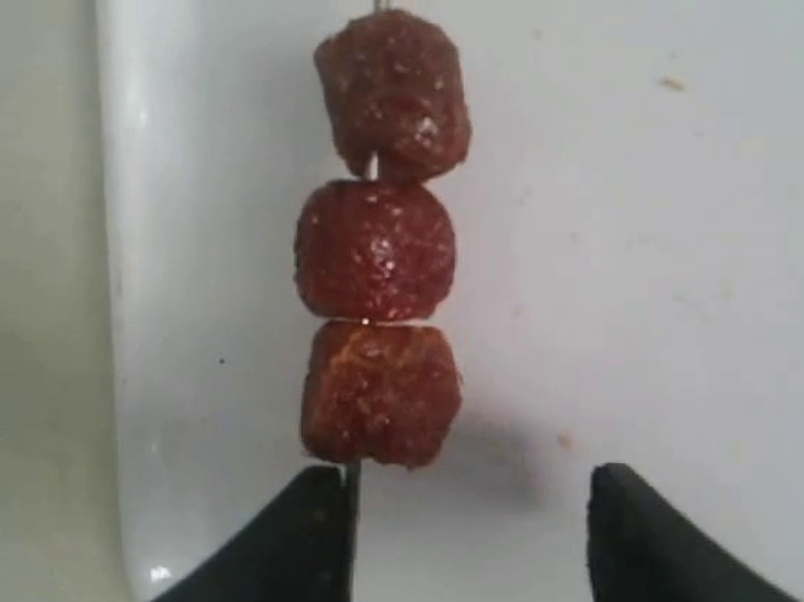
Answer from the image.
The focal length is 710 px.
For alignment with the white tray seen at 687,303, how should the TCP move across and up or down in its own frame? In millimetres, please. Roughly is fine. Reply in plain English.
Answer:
The gripper should go 38 mm to the right and 33 mm up.
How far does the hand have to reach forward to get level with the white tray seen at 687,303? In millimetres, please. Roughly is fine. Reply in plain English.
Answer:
Something like 15 mm.
